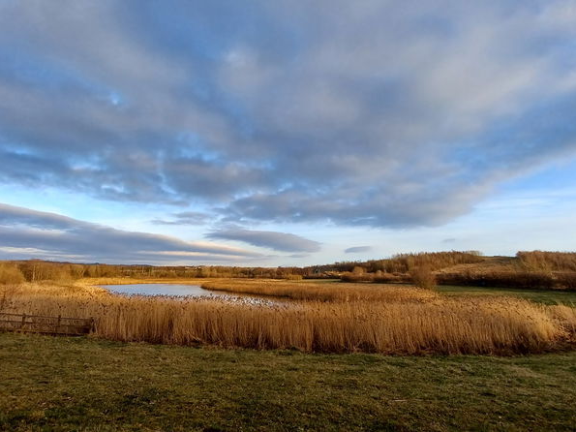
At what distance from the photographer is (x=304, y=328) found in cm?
1140

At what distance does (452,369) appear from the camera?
7.94m

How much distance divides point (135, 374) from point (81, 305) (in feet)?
36.0

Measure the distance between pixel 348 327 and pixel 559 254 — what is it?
8616cm

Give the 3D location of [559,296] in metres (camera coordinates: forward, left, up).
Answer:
(27.87, -20.92, -6.27)

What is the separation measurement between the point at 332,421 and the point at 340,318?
7.27 metres

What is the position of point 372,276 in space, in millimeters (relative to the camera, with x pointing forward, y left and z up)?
(60781, -14166, -10243)

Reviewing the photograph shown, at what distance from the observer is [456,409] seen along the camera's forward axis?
5.15 meters

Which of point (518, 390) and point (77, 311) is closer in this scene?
point (518, 390)

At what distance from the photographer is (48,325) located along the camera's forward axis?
12335 millimetres

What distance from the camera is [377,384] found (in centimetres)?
654

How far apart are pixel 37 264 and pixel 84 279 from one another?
19.0 meters

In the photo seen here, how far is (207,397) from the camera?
18.2 feet

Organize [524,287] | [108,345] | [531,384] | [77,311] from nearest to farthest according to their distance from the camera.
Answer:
[531,384], [108,345], [77,311], [524,287]

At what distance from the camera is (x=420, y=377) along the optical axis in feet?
23.6

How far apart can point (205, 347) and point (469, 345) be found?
787 cm

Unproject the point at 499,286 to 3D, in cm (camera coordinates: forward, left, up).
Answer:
(4133, -2415, -808)

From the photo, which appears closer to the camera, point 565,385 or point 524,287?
point 565,385

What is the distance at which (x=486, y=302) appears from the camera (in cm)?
1548

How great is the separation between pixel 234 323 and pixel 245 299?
535 centimetres

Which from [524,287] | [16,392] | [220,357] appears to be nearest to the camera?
[16,392]

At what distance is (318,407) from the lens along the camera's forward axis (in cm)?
515

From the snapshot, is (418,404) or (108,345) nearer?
(418,404)
